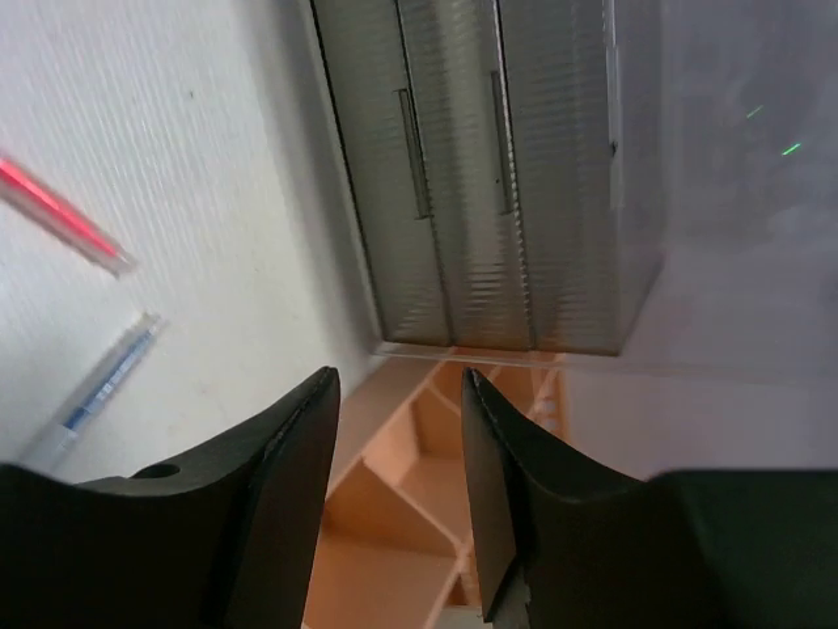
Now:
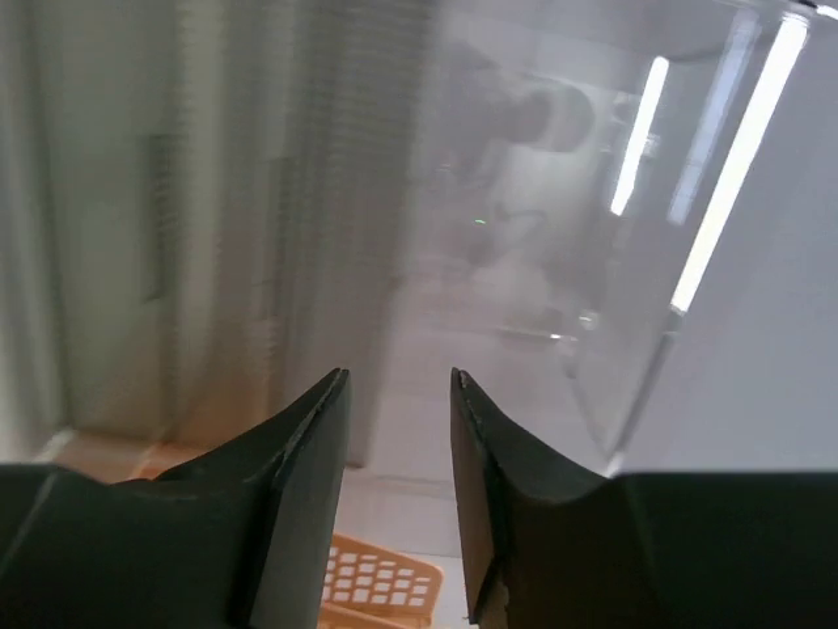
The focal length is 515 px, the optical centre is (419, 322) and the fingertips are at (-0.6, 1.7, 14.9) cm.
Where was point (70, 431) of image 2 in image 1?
[389, 342]
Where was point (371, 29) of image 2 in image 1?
out of view
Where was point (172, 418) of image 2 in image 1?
[454, 326]
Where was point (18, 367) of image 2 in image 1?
[351, 288]
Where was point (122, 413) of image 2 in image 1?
[419, 328]
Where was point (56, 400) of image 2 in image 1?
[378, 318]
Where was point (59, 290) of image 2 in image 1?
[367, 230]
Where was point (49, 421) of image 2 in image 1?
[376, 333]
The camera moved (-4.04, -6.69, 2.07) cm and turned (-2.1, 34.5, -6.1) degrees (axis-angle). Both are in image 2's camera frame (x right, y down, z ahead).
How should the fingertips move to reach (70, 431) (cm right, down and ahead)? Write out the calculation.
Same point in image 1: (389, 342)
Lens distortion: small
With the camera's turn undone = (389, 342) rotated by (2.1, -34.5, 6.1) degrees = (18, 301)
Shift in y = 301 - 431 = -130 px
Pixels from centre = 301 - 322 = -21 px
Depth = (focal length × move down - pixels from centre × move ahead) / shift = (515 × (-6.69) - (-21) × 2.07) / (-130) = (-3445.35 - (-43.47)) / (-130) = -3401.88 / (-130) = 26.2 cm
Right of the camera ≈ -18.1 cm
Down from the camera ≈ 5.7 cm
From the fingertips = (right, down, depth) - fingertips = (-18.1, 5.7, 26.2) - (-0.6, 1.7, 14.9) = (-17.5, 4.0, 11.3) cm
Would the fingertips close on that exact spot? no
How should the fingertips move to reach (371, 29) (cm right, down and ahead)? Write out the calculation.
Same point in image 1: out of view, so can't triangulate
Estimated depth ≈ 20.3 cm
Right of the camera ≈ -1.9 cm
Down from the camera ≈ -11.7 cm
From the fingertips = (right, down, depth) - fingertips = (-1.9, -11.7, 20.3) - (-0.6, 1.7, 14.9) = (-1.3, -13.4, 5.4) cm
Would the fingertips close on that exact spot? no
